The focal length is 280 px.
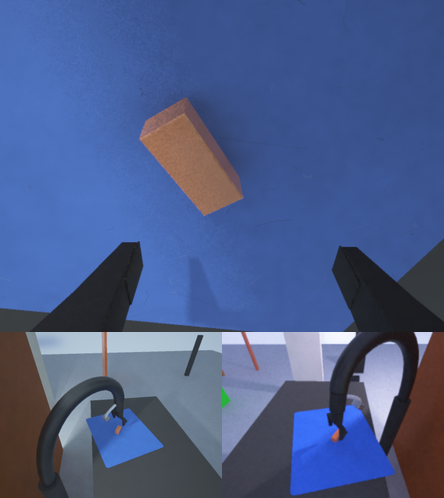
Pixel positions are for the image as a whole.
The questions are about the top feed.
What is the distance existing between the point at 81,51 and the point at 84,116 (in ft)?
0.101

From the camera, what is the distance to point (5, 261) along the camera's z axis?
19.3 cm

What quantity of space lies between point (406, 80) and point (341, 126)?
0.035 m

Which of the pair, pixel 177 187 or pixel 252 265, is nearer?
pixel 177 187

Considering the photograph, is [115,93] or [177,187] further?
[177,187]

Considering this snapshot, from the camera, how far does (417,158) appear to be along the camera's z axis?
16.6cm

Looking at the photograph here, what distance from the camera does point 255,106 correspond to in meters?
0.141

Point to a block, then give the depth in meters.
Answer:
(192, 157), 0.131 meters

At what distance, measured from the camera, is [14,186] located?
159 millimetres

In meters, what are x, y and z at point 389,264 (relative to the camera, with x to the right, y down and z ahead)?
(0.132, 0.078, 0.223)

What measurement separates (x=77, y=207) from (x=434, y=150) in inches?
8.42

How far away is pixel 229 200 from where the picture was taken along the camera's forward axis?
0.147 m

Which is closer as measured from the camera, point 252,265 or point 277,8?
point 277,8

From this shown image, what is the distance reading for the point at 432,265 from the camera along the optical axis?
0.230 m

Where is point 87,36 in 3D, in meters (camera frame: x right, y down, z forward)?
(-0.057, -0.055, 0.119)

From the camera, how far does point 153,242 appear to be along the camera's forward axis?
0.192m

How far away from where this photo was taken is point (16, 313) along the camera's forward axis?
0.232 metres

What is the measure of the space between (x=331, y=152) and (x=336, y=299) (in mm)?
157
